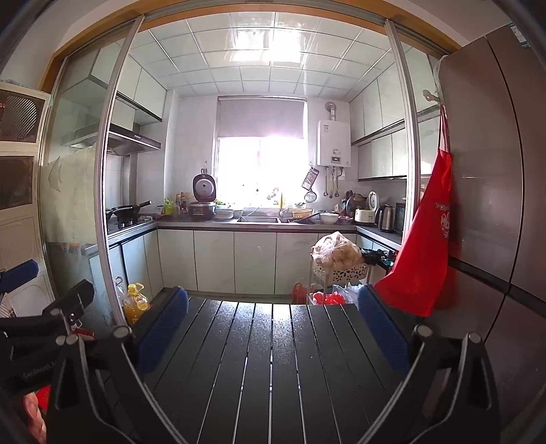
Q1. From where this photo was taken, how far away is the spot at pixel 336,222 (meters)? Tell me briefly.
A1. Approximately 2.2 m.

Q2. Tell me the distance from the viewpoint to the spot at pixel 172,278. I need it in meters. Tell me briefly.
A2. 2.2 m.

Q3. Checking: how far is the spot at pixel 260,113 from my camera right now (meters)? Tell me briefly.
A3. Approximately 2.5 m.

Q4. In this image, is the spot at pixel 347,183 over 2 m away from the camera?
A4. Yep

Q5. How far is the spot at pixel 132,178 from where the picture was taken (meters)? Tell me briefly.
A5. It's about 2.2 m away.

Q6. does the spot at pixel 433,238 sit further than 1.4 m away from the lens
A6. Nope

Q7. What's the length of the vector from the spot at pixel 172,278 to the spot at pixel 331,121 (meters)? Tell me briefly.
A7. That's roughly 2.7 m.

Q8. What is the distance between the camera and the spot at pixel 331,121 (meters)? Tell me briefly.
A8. The depth is 2.4 m.

